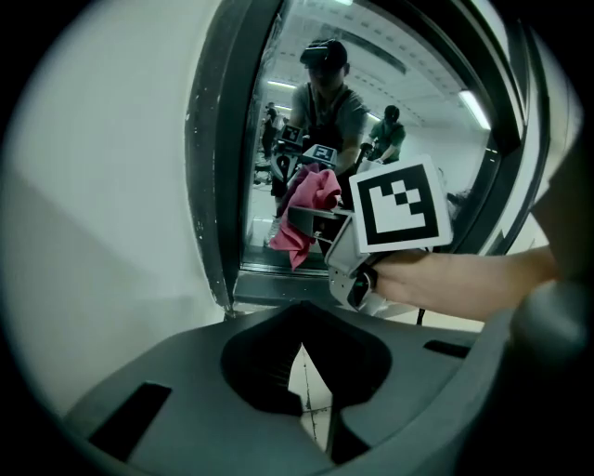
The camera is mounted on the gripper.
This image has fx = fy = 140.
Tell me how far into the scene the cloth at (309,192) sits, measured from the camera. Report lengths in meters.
around 0.187 meters
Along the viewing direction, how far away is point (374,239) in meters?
around 0.097 meters
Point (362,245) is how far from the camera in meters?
around 0.102 meters
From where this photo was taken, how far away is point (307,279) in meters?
around 0.357 meters
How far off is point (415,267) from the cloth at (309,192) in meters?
around 0.150 meters
